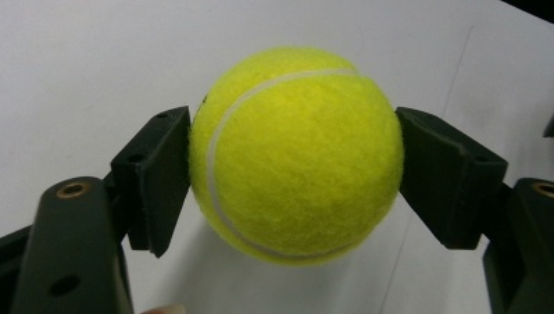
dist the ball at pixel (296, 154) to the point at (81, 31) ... 7.1 in
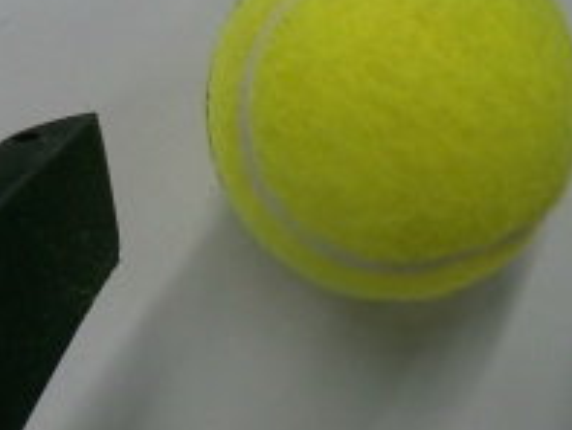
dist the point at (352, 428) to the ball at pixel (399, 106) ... 2.7 in
